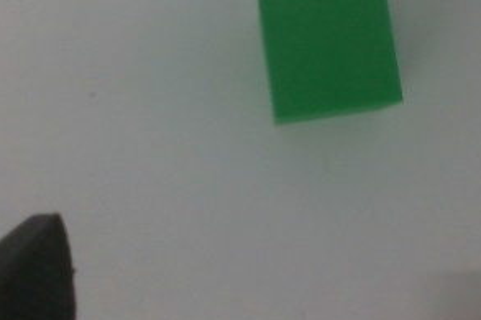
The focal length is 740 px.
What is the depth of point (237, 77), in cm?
33.0
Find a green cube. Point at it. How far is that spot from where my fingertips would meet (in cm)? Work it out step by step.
Where the fingertips would meet: pixel (313, 254), depth ~ 11.9 cm
Green cube: pixel (324, 20), depth ~ 27.6 cm
Ahead = object depth - fingertip depth = 27.6 - 11.9 = 15.7 cm
Right of the fingertips ~ 0.9 cm
Down from the fingertips ~ -4.9 cm
Total distance = sqrt(ahead**2 + right**2 + down**2) = sqrt(15.7**2 + 0.9**2 + (-4.9)**2) = 16.5 cm
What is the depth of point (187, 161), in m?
0.33
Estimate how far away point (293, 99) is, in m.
0.27
